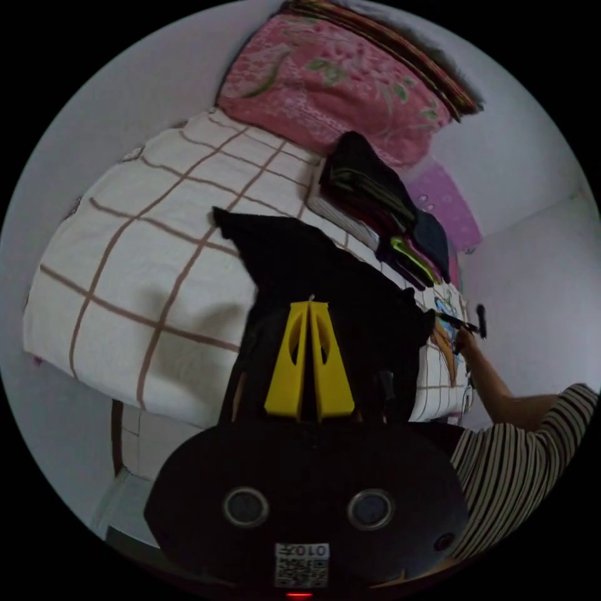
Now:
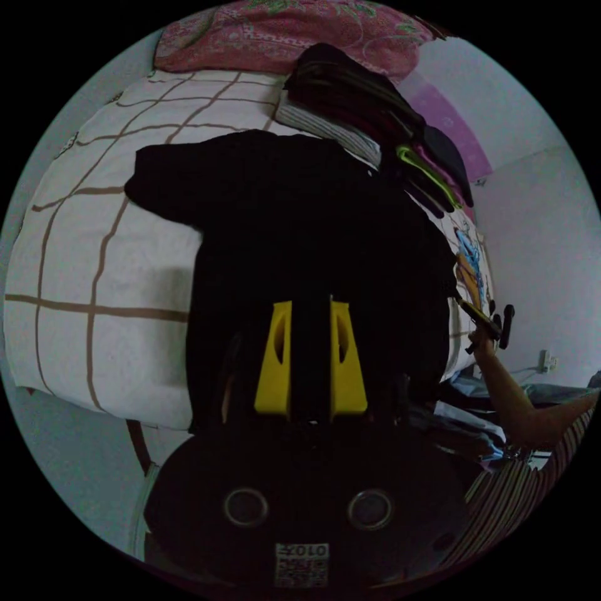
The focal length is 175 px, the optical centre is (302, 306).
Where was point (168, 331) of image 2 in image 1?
[222, 358]
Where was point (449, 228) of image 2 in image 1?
[430, 298]
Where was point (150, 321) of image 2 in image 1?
[209, 347]
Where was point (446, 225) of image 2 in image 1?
[426, 296]
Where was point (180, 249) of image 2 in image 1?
[237, 302]
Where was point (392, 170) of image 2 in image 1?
[384, 255]
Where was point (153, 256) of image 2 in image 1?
[217, 302]
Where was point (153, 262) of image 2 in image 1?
[217, 306]
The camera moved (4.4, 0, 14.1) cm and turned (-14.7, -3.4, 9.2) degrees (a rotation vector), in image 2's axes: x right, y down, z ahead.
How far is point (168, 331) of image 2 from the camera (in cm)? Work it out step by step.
Match in image 1: (222, 358)
Lens distortion: too large to triangulate
Depth ≈ 17.1 cm
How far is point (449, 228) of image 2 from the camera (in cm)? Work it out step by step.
Match in image 1: (430, 298)
Lens distortion: too large to triangulate
Depth ≈ 58.6 cm
